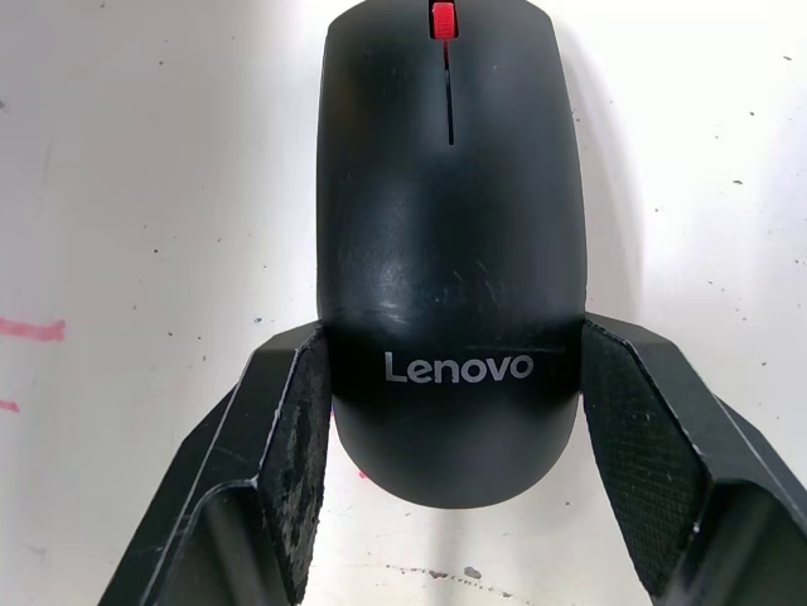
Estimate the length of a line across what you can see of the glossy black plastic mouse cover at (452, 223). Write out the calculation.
Actual size ≈ 9.1 cm
Edge pixels: (452, 41), (452, 506)
Size in pixels = 506 - 41 = 465 px
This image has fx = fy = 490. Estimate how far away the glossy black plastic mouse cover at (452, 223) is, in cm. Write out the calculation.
Distance from the camera = focal length * actual size / size in pixels = 490 * 9.1 / 465 = 9.6 cm
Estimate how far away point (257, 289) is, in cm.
12.8
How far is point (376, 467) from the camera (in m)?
0.094
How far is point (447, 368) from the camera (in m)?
0.085
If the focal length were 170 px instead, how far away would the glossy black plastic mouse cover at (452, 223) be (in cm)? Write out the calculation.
Distance from the camera = focal length * actual size / size in pixels = 170 * 9.1 / 465 = 3.3 cm
